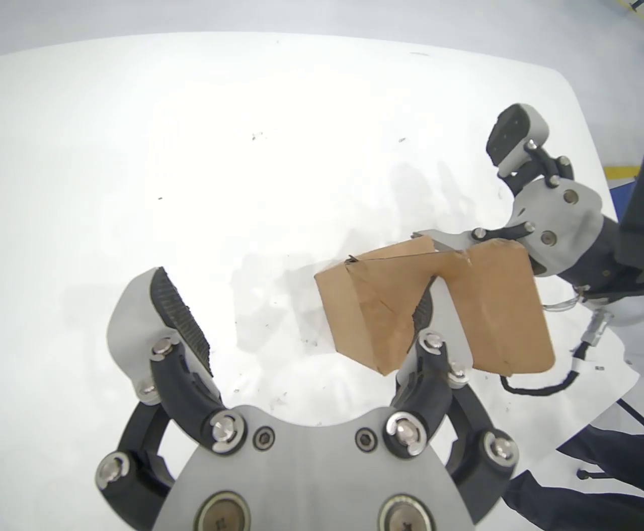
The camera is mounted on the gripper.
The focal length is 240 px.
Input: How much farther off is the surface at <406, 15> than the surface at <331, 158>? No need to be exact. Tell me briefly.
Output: by 3 inches
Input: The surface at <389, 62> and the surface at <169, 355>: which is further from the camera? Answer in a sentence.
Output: The more distant is the surface at <389, 62>.
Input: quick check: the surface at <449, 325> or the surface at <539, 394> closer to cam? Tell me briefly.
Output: The surface at <449, 325>, it seems.
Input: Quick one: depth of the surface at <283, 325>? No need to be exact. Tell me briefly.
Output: Close to 9 inches.
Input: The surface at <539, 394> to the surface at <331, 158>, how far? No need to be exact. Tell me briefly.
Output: ~16 inches
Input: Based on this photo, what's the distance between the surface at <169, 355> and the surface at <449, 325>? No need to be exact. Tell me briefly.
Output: Roughly 4 inches in a straight line.
